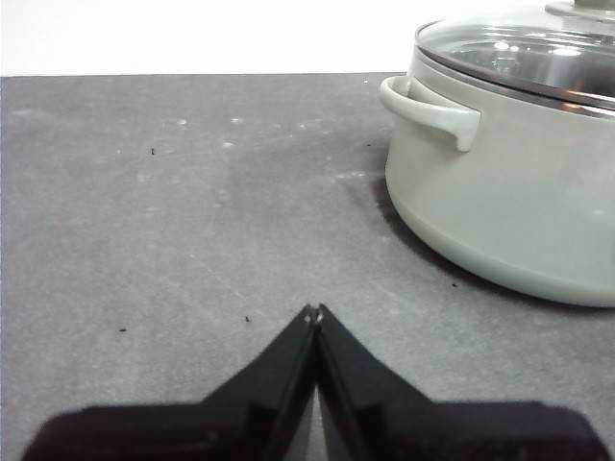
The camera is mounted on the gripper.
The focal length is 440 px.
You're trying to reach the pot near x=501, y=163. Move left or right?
right
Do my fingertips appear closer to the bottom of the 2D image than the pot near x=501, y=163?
yes
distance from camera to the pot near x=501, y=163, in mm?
247
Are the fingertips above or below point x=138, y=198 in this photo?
below
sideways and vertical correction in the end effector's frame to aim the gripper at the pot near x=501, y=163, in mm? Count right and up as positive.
(105, 21)
